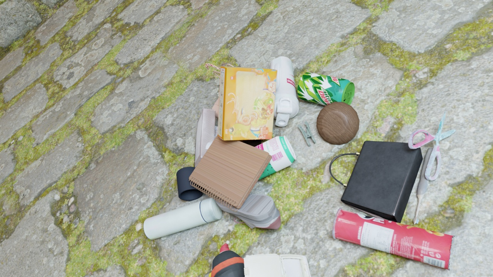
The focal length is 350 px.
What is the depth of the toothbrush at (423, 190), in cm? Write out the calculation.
Opposite edges: (431, 148), (413, 224)
Physical size parallel to the image plane ≈ 17.8 cm
Size in the image = sqrt((431 - 413)^2 + (224 - 148)^2) = 78 px
Depth = focal length * physical size / size in the image = 350 * 17.8 / 78 = 79.9 cm
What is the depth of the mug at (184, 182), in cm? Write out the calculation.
Opposite edges: (189, 166), (189, 201)
Physical size parallel to the image plane ≈ 10.3 cm
Size in the image = 201 - 166 = 35 px
Depth = focal length * physical size / size in the image = 350 * 10.3 / 35 = 103.0 cm
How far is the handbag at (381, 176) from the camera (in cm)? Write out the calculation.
Opposite edges: (397, 142), (371, 215)
Physical size parallel to the image plane ≈ 18.7 cm
Size in the image = sqrt((397 - 371)^2 + (215 - 142)^2) = 77 px
Depth = focal length * physical size / size in the image = 350 * 18.7 / 77 = 85.0 cm
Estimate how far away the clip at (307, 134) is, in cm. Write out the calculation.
Opposite edges: (299, 124), (310, 146)
Physical size parallel to the image plane ≈ 6.9 cm
Size in the image = sqrt((310 - 299)^2 + (146 - 124)^2) = 25 px
Depth = focal length * physical size / size in the image = 350 * 6.9 / 25 = 96.6 cm
